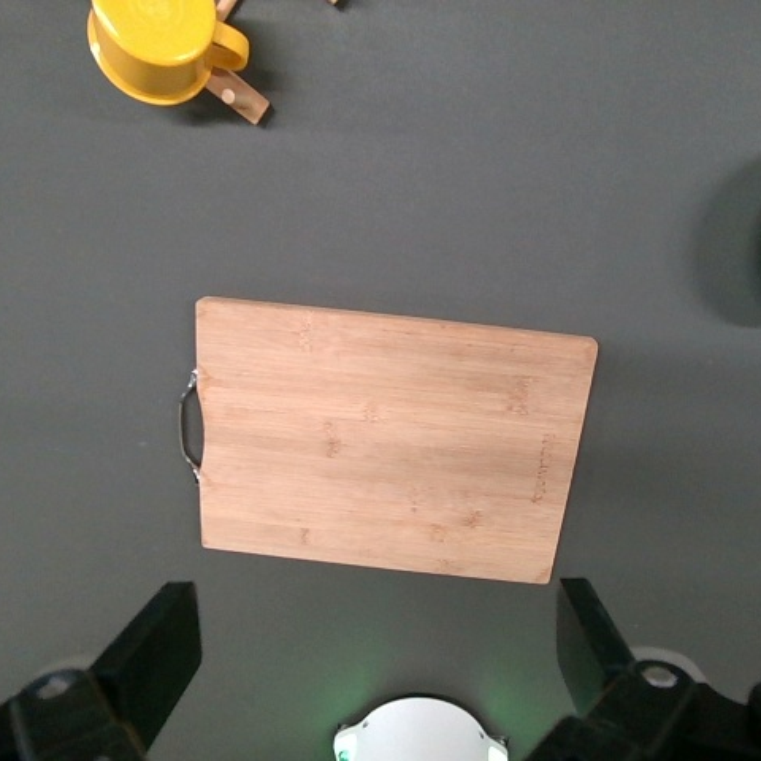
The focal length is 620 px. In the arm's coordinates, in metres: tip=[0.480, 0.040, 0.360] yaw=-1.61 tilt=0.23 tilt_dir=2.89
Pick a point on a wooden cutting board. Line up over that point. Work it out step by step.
Wooden cutting board: at (376, 439)
Going straight down, the gripper lands at: (425, 331)
Gap right in the picture ≈ -0.044 m
Gap up in the picture ≈ -0.096 m
Picture right, in the arm's axes = (cos(yaw), sin(yaw)) = (cos(-1.61), sin(-1.61)) = (-0.039, -0.999)
Picture up, in the arm's axes = (-sin(yaw), cos(yaw)) = (0.999, -0.039)
Move = gap right × picture right + gap up × picture up = -0.044 × (-0.039, -0.999) + (-0.096) × (0.999, -0.039) = (-0.094, 0.048) m
New position = tip + move = (0.480, 0.040) + (-0.094, 0.048) = (0.386, 0.088) m
Length of the move = √((-0.094)² + 0.048²) = 0.106 m
Lined up before the move (within 0.02 m)? 0.106 ≥ 0.02, so no
